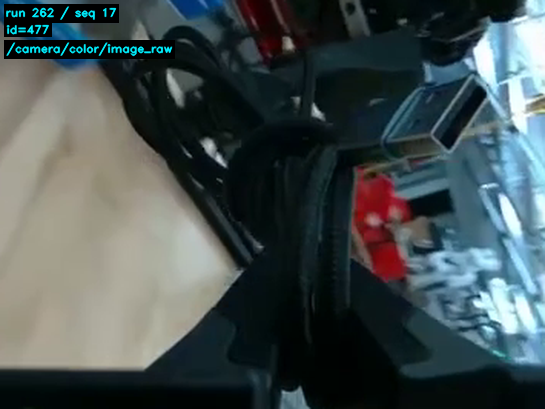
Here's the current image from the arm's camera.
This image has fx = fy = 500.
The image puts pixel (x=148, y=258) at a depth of 55.6 centimetres.
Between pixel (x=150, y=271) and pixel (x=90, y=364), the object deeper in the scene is pixel (x=150, y=271).
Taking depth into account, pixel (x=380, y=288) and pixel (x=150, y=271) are 49.7 centimetres apart.
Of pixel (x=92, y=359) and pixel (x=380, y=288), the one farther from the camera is pixel (x=92, y=359).
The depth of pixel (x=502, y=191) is 507.7 centimetres.
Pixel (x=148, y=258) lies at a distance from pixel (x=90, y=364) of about 15.8 centimetres.
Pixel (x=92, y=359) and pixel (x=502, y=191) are 526.8 centimetres apart.
